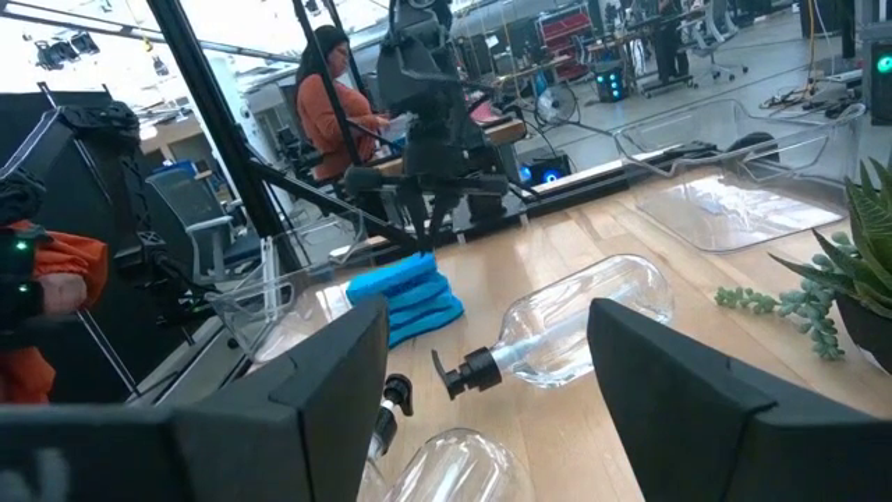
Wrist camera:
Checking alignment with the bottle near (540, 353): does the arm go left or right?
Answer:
right
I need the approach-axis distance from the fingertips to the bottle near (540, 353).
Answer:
20.6 cm
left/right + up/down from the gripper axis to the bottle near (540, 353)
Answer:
right by 6.4 cm, down by 14.4 cm
